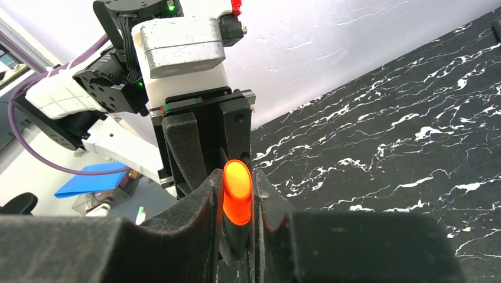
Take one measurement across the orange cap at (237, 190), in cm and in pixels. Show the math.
Actual span ≈ 3.8 cm
Edge pixels: (237, 160), (237, 224)
Span in pixels = 224 - 160 = 64 px
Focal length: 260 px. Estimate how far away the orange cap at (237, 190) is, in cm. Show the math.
Depth = focal length × actual span / span in pixels = 260 × 3.8 / 64 = 15.4 cm
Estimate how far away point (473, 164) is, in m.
0.388
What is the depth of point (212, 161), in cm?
21.1
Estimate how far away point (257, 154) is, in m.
0.666
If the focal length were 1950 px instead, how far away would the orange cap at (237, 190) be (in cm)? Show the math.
Depth = focal length × actual span / span in pixels = 1950 × 3.8 / 64 = 115.8 cm
